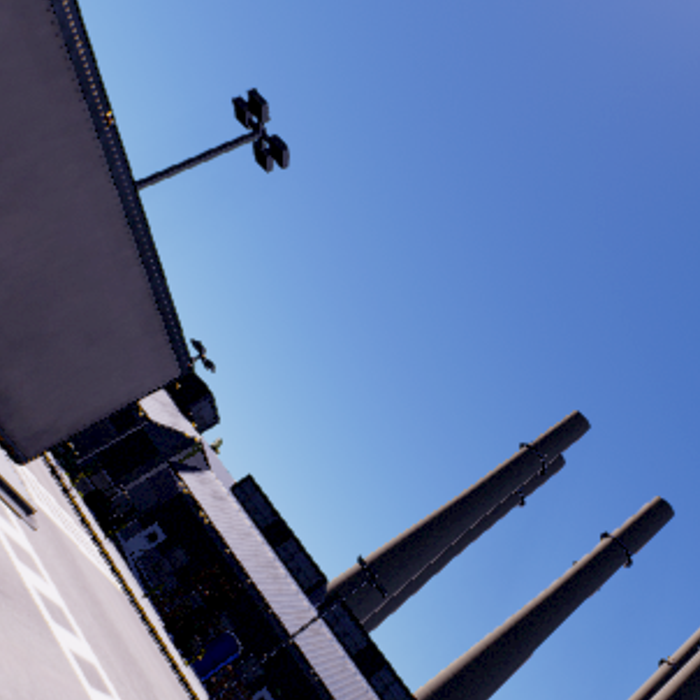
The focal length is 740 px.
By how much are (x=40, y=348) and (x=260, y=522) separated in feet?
168

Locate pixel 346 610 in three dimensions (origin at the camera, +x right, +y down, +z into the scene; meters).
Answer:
(-0.03, 19.70, 55.59)

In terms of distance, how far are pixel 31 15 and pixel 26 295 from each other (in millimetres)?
3342

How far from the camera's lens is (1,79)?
7214 millimetres

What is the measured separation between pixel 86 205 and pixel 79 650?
971 centimetres

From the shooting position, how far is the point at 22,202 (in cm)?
825

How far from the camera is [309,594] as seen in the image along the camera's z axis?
184 feet

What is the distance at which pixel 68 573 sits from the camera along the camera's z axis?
2006 centimetres

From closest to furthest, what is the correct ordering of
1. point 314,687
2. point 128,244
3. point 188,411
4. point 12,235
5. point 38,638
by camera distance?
point 12,235 < point 128,244 < point 38,638 < point 314,687 < point 188,411

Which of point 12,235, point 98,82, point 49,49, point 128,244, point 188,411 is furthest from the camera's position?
point 188,411

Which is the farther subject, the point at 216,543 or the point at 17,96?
the point at 216,543

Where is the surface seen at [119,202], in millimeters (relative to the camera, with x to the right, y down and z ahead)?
(-2621, -1689, 9009)

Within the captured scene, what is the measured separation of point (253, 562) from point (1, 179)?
45.6 metres

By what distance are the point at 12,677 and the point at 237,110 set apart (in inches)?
634

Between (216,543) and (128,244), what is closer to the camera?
(128,244)

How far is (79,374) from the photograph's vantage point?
10.7m

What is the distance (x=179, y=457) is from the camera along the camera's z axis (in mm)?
52652

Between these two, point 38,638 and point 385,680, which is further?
point 385,680

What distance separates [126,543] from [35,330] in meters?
49.3

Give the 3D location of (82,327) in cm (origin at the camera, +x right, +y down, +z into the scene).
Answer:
(-342, -26, 1010)

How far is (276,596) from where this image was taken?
4907 centimetres

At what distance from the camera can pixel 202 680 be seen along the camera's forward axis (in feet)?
150

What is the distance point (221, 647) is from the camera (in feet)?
151
